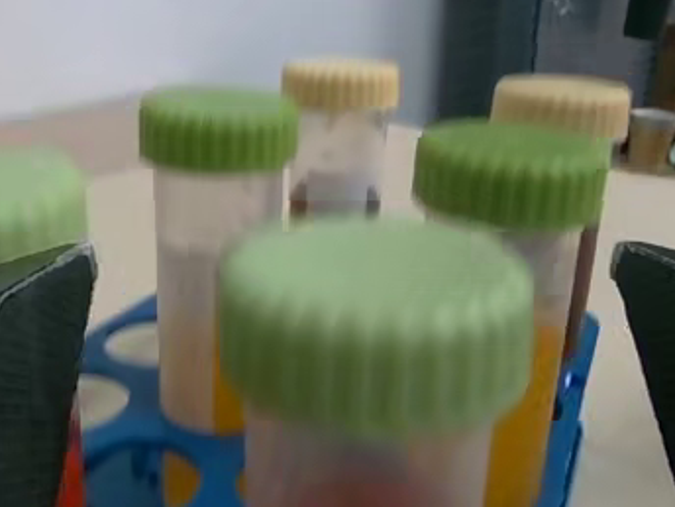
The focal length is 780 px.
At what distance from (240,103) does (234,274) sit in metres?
0.097

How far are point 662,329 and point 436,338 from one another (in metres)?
0.035

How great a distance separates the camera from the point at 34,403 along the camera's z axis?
80 mm

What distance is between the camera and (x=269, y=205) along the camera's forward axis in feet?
0.557

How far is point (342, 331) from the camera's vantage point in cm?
7.1

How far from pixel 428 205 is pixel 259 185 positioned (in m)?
0.041

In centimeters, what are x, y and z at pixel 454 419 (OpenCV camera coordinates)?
(1.1, 1.5, 7.4)

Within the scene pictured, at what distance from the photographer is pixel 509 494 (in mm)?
161

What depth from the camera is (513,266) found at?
83mm

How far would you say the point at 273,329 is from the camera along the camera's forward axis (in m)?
0.072

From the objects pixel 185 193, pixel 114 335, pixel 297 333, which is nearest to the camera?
pixel 297 333

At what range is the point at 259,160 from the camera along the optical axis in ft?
0.526

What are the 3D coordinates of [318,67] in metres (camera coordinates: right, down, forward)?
(-0.005, -0.054, 0.221)

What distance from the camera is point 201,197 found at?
161 millimetres

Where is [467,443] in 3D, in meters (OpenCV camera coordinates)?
(0.014, 0.020, 0.085)

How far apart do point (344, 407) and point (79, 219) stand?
5.6cm

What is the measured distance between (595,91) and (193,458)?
139 millimetres

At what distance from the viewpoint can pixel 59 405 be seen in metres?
0.088

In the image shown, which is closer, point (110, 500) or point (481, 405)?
point (481, 405)

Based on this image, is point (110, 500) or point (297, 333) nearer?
point (297, 333)

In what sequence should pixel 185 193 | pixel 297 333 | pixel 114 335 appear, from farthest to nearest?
1. pixel 114 335
2. pixel 185 193
3. pixel 297 333

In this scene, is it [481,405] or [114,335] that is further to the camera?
[114,335]

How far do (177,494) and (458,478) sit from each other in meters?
0.100
